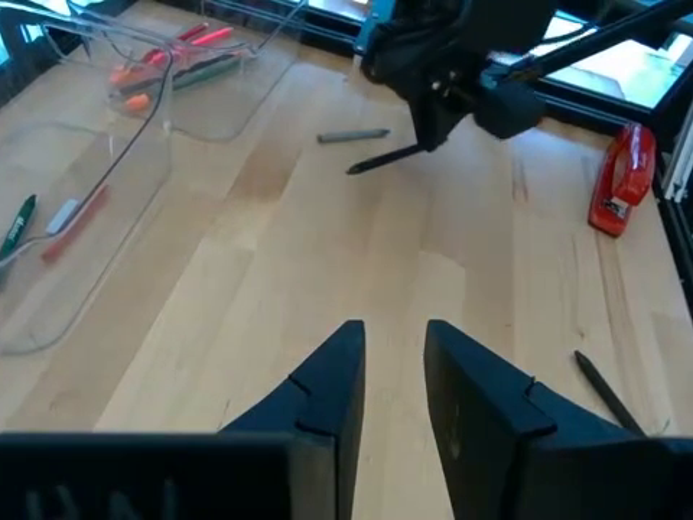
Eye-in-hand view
From where the picture was taken, the grey stick at pixel [352, 136] is about 21 inches away.
Weighing the spot at [61, 361] against the spot at [205, 80] for camera distance, the nearer is the spot at [61, 361].
The camera's distance to the spot at [611, 244] comes out to 20 inches.
